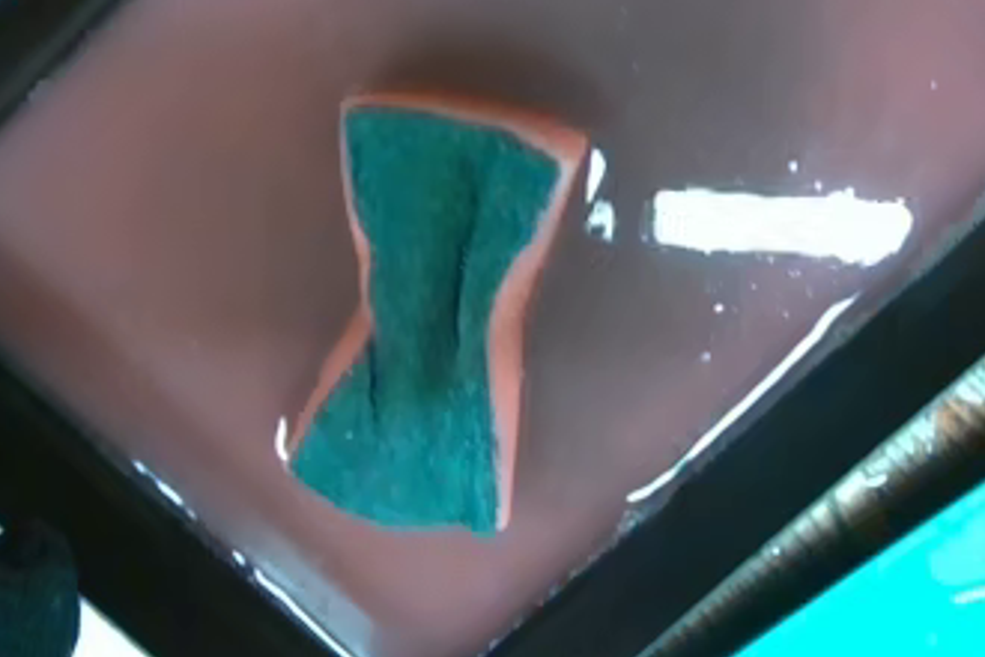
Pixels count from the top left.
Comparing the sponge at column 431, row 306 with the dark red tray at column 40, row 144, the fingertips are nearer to the sponge.
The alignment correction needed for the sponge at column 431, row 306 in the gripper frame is 2.4 cm to the left and 3.1 cm down.
